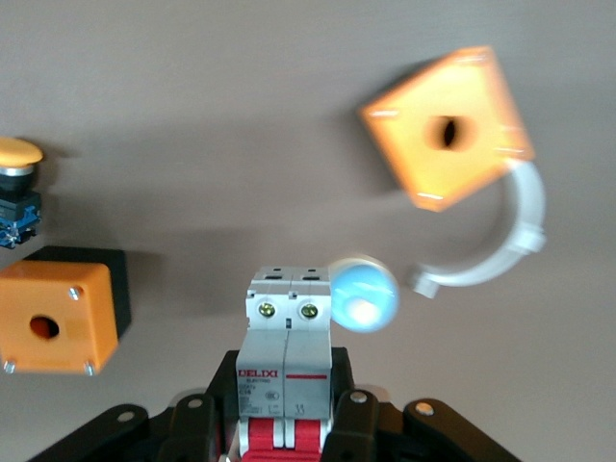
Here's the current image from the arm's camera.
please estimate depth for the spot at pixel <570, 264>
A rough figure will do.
Approx. 33 cm.

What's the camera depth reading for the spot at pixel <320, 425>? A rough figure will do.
Approx. 14 cm.

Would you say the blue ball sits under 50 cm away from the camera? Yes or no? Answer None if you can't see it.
Yes.

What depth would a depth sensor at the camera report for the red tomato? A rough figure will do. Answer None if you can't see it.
None

